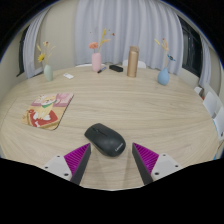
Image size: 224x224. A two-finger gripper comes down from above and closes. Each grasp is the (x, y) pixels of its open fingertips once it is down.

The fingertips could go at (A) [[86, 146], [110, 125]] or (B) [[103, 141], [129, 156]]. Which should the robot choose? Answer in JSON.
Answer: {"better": "A", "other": "finger_hits_object"}

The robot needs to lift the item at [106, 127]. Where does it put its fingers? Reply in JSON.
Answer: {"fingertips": [[94, 152], [116, 130]]}

